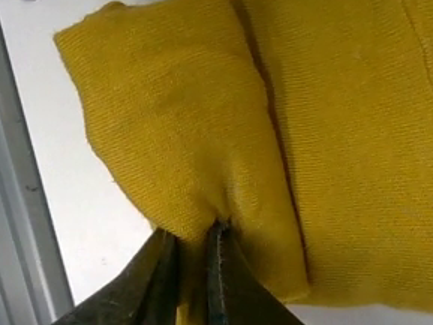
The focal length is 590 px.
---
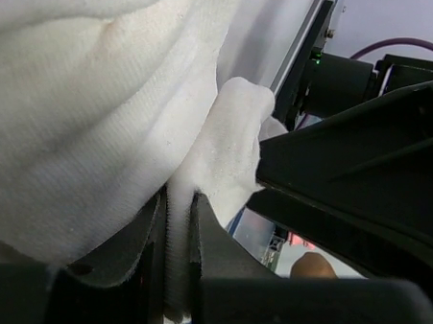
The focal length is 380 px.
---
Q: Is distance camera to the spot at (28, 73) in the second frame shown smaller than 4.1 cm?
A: no
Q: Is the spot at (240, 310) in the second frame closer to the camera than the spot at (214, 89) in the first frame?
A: yes
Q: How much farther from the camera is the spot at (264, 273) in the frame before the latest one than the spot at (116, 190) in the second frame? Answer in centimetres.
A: 2.9 cm
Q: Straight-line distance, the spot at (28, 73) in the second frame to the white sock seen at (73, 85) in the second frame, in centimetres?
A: 1.1 cm
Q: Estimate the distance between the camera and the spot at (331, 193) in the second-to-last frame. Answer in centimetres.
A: 13.3 cm
